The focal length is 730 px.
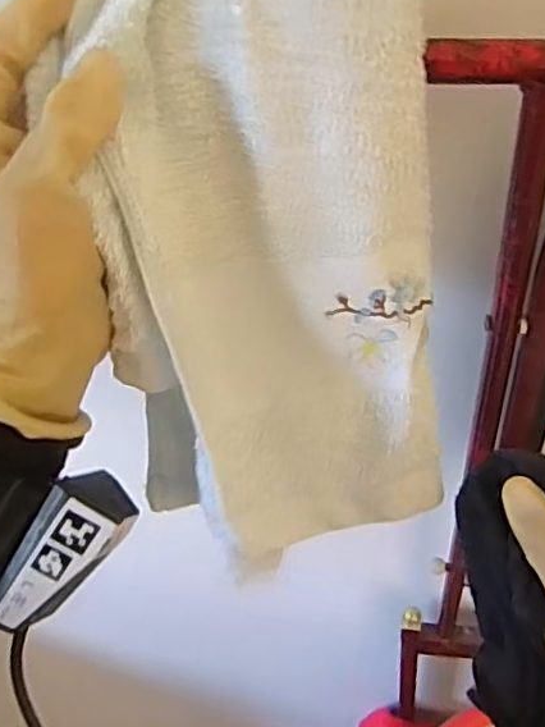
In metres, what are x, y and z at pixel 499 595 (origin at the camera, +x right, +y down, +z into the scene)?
(0.111, 0.113, 0.342)

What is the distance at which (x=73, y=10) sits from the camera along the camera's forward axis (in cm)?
29.8

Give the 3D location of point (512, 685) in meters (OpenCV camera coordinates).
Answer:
(0.118, 0.158, 0.344)

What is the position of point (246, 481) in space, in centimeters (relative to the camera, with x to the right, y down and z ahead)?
(-1.2, 5.8, 35.5)

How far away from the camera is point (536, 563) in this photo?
314 mm

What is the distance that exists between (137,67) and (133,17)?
0.018m

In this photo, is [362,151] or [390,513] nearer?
[362,151]

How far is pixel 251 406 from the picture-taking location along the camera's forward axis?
1.155 feet

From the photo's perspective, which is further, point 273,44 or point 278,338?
point 278,338

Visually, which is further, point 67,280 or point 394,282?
point 394,282

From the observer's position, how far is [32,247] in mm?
281

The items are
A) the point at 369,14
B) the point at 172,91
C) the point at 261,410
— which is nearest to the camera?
the point at 369,14

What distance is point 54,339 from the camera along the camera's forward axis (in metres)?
0.294

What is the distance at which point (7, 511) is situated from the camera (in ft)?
1.019

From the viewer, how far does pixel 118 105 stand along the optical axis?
0.979 feet

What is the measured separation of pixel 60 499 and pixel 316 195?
16.3 centimetres

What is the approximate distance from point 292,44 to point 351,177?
0.185 feet

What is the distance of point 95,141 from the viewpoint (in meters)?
0.292

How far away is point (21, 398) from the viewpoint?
0.293 m

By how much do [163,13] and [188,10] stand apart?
0.010 metres

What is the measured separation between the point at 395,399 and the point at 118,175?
0.155 m

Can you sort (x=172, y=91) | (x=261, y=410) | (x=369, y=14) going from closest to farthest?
(x=369, y=14), (x=172, y=91), (x=261, y=410)

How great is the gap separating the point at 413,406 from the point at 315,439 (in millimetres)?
51
